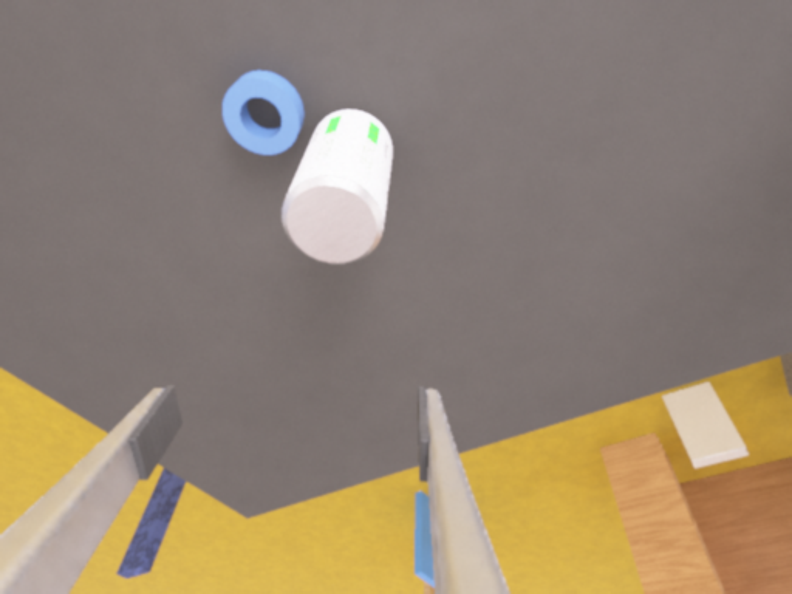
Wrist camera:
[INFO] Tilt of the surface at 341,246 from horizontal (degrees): 0
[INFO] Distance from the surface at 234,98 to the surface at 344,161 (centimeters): 12
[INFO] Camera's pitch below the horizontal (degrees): 50
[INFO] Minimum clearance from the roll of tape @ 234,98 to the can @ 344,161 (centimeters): 1
